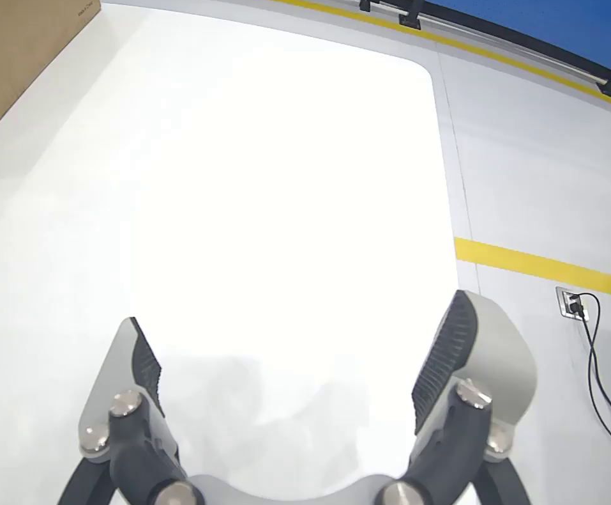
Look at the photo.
(1) camera distance: point (110, 92) less than point (585, 44)? Reply YES or NO.
Solution: YES
(2) What's the z-distance of point (242, 162) from the camera in cm? Roughly is fine.
Solution: 29 centimetres
(3) depth of point (532, 22)
Measure in cm. Roughly is fine.
Solution: 189 centimetres
(4) What depth does the camera see point (196, 167) at in cm? Roughly is fine.
Solution: 27 centimetres
(5) Find the distance between point (179, 381) and the camera. Measure in cm. Roughly is fine.
Solution: 18 centimetres
(6) At what distance from the camera does point (497, 11) appear in cm? Roughly is fine.
Solution: 188 centimetres
(7) What distance is there between point (196, 167) and point (110, 92) in cm? Roughly is fine.
Solution: 13 centimetres
(8) Distance from point (532, 22) to point (242, 162) in cm? Roughly is fine.
Solution: 255 centimetres
